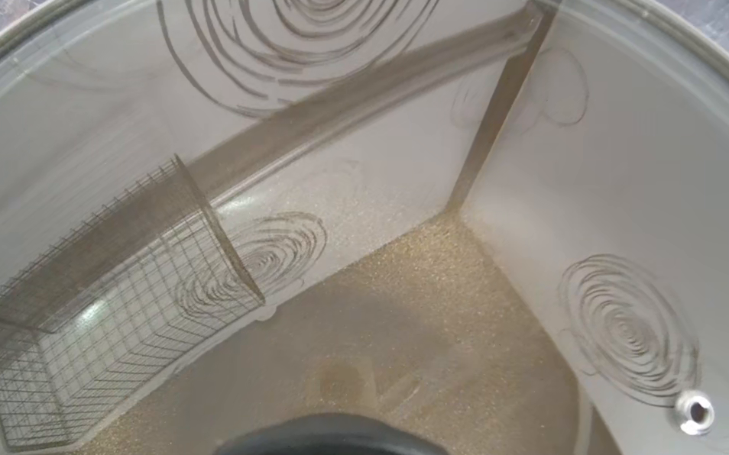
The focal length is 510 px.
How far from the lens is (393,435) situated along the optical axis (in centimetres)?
8.2

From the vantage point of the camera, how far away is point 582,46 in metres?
0.15

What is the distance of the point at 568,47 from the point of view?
156 mm

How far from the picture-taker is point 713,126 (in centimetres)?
14.6

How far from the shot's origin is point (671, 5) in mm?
278

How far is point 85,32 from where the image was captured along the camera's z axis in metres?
0.14

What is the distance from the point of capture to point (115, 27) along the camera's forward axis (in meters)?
0.15

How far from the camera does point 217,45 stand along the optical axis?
0.16 metres

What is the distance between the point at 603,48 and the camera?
15.2 cm
